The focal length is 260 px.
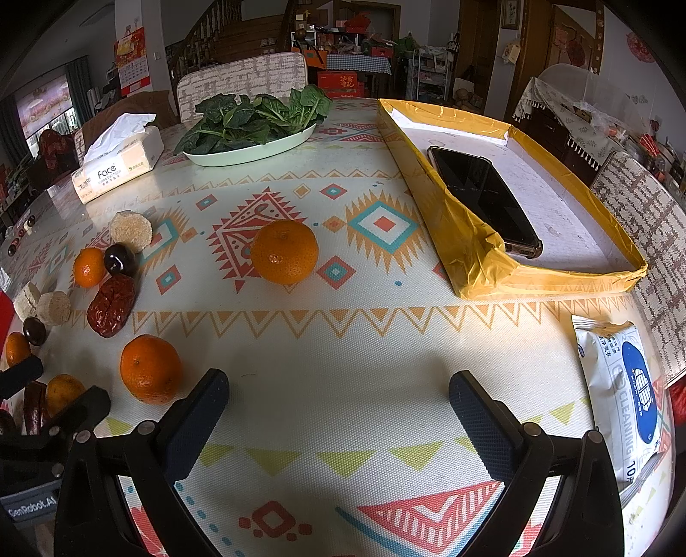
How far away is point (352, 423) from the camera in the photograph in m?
0.10

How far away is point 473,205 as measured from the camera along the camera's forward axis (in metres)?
0.18

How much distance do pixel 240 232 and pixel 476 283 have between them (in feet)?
0.52

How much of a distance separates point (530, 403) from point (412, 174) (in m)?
0.18

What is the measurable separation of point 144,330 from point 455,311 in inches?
7.33

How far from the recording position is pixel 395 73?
260.9 centimetres

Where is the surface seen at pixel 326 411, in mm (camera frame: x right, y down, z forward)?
(-5, 51, 108)

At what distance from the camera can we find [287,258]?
0.422 ft

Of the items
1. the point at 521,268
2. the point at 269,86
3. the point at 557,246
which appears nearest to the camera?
the point at 521,268

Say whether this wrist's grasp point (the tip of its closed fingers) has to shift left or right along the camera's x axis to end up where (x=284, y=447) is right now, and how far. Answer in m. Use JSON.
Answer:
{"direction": "left", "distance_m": 0.025}

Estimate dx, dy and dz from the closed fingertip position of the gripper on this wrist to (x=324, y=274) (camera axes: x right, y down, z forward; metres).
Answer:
(-0.009, -0.049, 0.024)

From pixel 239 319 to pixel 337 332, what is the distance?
0.05 m

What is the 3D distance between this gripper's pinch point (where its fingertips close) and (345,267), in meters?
0.06

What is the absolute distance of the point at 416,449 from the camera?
0.316 ft

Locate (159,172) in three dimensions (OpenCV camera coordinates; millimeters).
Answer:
(-241, -167, 264)

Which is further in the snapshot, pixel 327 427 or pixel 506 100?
pixel 506 100

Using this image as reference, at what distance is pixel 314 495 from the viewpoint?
0.09 metres

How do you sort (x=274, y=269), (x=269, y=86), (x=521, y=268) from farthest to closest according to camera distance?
(x=269, y=86), (x=274, y=269), (x=521, y=268)

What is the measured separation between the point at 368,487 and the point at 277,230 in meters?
0.13

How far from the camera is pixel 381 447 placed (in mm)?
98

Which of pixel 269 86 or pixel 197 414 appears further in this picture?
pixel 269 86

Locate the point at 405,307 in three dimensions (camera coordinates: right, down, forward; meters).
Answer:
(0.036, 0.006, 0.140)

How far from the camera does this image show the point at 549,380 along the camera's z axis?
0.359ft

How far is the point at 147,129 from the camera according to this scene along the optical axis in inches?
9.70

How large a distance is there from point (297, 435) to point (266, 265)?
0.274 ft

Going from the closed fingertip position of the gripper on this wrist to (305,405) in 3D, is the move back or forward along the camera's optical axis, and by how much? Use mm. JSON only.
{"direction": "back", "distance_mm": 20}

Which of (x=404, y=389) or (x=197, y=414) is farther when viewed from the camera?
(x=404, y=389)
